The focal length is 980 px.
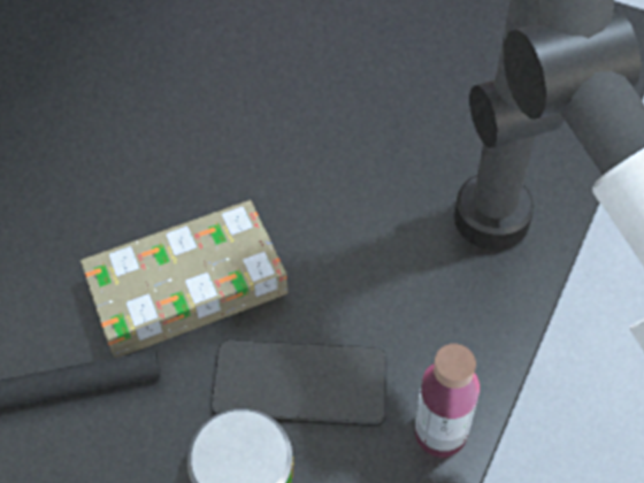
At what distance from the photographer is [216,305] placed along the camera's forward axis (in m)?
0.891

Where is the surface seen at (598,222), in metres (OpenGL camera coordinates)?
(0.560, 0.041, -2.011)

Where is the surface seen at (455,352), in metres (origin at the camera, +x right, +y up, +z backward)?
(0.100, -0.083, -0.748)

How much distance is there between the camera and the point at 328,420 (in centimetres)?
85.0

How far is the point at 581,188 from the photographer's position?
99.3 cm

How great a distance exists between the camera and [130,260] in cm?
90.6

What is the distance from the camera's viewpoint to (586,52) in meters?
0.565

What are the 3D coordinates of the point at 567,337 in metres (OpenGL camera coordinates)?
(0.456, -0.177, -1.867)

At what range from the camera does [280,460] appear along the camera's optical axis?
0.801 metres

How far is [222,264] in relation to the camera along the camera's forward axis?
90.3 centimetres

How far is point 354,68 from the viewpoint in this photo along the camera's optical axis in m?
1.090

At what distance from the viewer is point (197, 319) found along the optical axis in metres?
0.897
